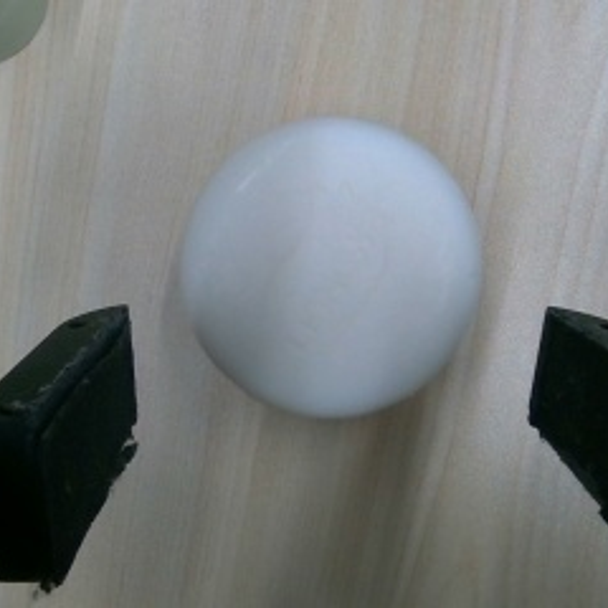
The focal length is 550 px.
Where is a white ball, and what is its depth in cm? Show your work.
Position in the image: (333, 267)
Edge pixels: (245, 391), (417, 143)
Apparent size = sqrt((417 - 245)^2 + (391 - 143)^2) = 302 px
Physical size: about 6.3 cm
Distance from the camera = focal length * physical size / apparent size = 550 * 6.3 / 302 = 11.5 cm
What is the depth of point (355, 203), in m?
0.113
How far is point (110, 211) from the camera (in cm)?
15.6
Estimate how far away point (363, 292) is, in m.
0.113
